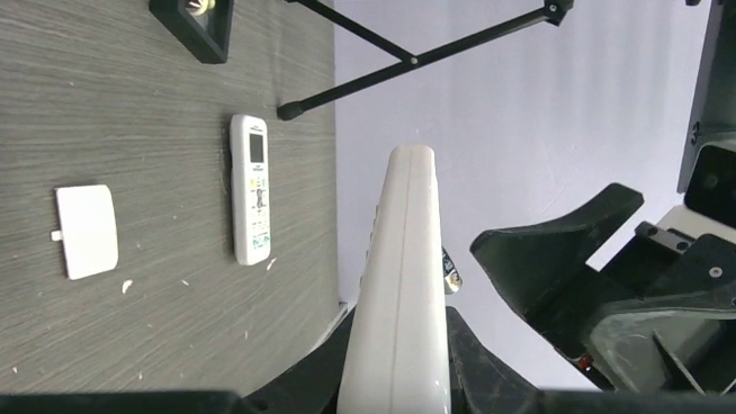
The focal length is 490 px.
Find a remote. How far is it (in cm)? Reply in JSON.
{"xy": [249, 128], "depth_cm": 42.4}
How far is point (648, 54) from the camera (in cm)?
72.9
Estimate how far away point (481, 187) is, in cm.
79.9
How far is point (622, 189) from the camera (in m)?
0.290
